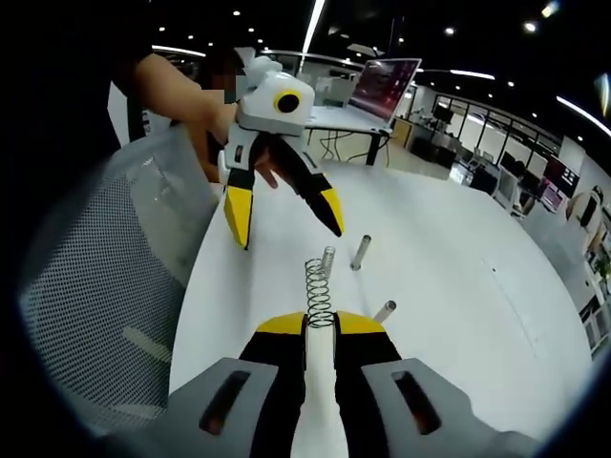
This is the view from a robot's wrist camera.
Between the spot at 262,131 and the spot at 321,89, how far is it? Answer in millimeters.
Close to 5460 millimeters.

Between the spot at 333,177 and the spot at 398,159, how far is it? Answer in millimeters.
Close to 3547 millimeters.

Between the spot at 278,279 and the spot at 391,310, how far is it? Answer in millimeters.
Close to 147 millimeters.

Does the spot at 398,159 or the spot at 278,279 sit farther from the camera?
My answer is the spot at 398,159.

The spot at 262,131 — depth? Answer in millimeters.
195 millimeters.

